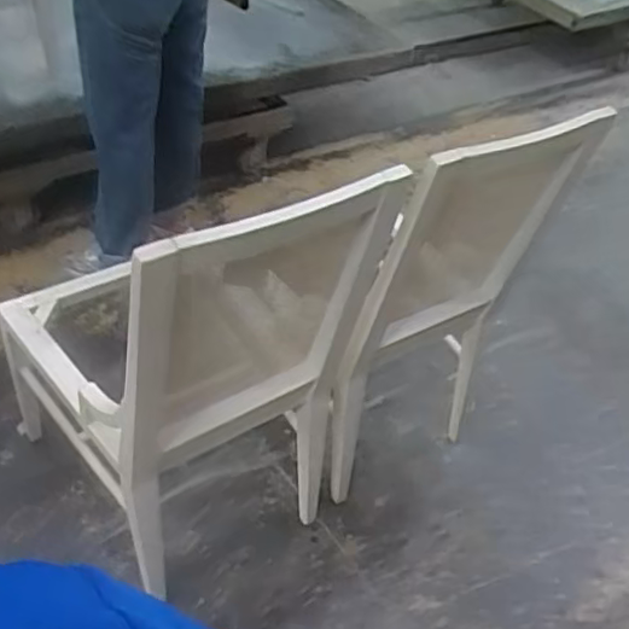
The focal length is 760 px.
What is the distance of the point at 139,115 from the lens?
5.625ft

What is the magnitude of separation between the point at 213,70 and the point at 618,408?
4.808 ft

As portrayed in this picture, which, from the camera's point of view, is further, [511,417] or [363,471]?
[511,417]

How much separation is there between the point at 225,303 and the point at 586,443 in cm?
100.6

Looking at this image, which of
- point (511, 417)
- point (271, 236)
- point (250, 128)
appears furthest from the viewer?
point (250, 128)

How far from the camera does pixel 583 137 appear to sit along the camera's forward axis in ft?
4.159

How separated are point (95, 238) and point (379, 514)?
1.043 meters

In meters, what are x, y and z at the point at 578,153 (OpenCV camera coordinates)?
(0.457, -0.277, 1.309)

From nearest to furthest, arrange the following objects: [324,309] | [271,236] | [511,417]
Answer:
[271,236]
[324,309]
[511,417]

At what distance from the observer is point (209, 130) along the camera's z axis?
237.2 cm

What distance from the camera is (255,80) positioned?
7.254 ft

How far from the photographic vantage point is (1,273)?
2.007 metres

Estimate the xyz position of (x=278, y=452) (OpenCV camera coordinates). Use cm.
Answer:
(-8.6, 32.8, 179.6)

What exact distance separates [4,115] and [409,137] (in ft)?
4.605

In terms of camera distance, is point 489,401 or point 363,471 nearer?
point 363,471

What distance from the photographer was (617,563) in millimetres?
1667

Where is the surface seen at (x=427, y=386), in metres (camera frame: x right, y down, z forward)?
(0.298, 0.191, 1.986)

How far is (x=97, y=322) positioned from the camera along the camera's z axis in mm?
2058

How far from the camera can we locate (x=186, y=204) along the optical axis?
2.180m

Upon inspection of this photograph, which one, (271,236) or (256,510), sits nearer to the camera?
(271,236)

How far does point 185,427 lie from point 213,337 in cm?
48.4

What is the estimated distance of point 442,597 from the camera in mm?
1576

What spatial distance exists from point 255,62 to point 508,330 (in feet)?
3.515
